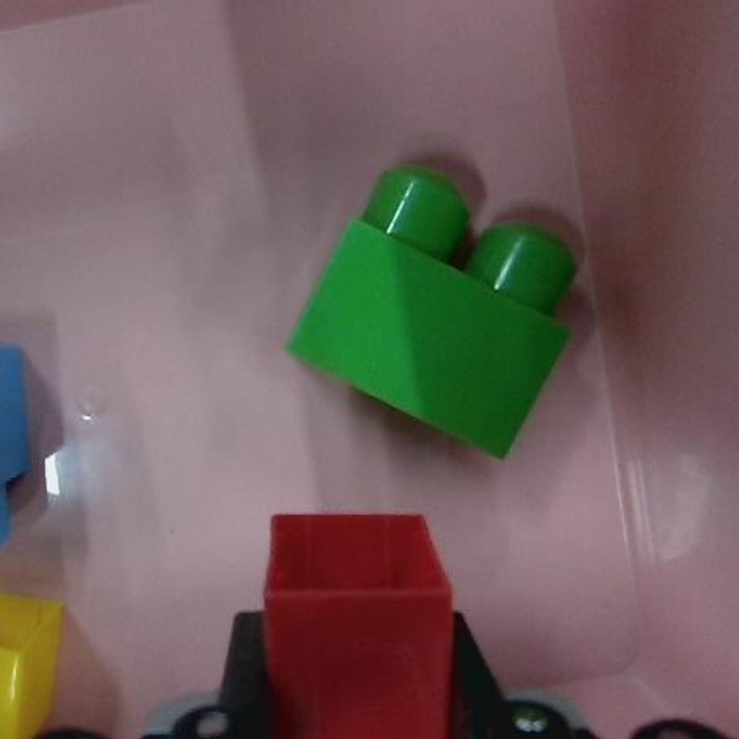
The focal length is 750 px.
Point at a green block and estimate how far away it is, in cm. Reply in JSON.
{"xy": [439, 339], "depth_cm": 18.7}
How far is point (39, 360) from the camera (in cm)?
22.2
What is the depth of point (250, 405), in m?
0.222
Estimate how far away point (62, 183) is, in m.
0.217
